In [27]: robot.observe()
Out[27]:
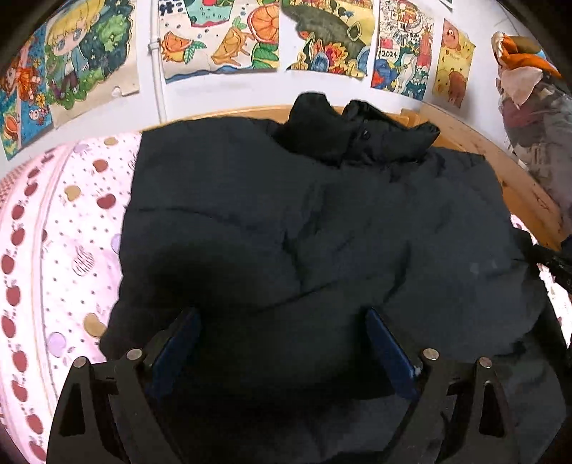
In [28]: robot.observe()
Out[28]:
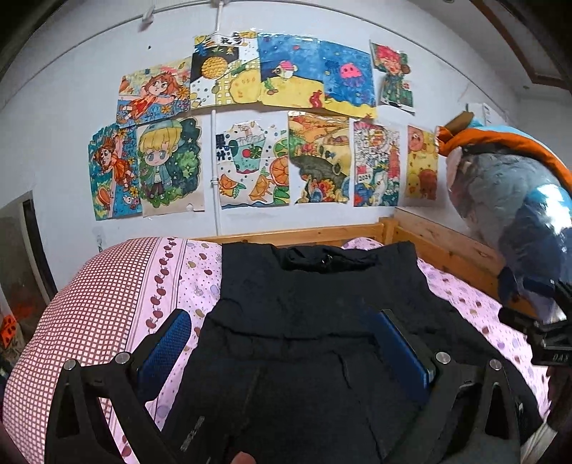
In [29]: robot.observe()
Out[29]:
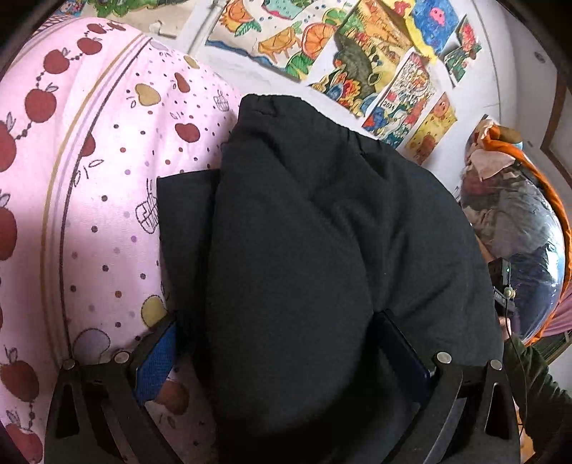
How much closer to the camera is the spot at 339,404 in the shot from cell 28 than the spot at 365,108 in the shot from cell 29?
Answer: 34.8 cm.
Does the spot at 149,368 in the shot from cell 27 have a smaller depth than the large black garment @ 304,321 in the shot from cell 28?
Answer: Yes.
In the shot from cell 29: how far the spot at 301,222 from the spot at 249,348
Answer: 5.9 cm.
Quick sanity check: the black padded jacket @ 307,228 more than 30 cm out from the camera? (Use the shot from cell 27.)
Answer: No.
